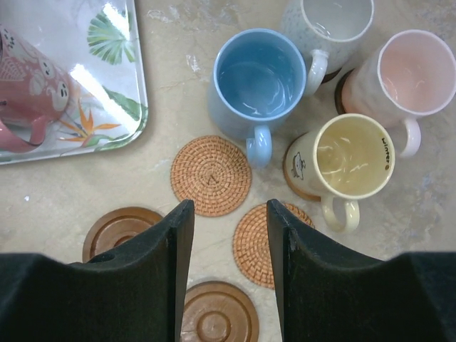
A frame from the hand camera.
Would lifting the off-white cup located at x=343, y=159 straight up in the picture leave it on the left side of the image?
A) yes B) no
B) no
If this photo were printed as a transparency, would the off-white cup located at x=343, y=159 appear on the left or right when viewed face-up?
A) left B) right
B) right
If this photo were rotated a quarter turn clockwise, which part would the leaf-patterned tray located at x=89, y=37 end up in, bottom or top?
A) top B) bottom
A) top
The leaf-patterned tray located at x=89, y=37 would fall on which page of a book spread, right or left, if the image is printed mirrored?
A) left B) right
B) right
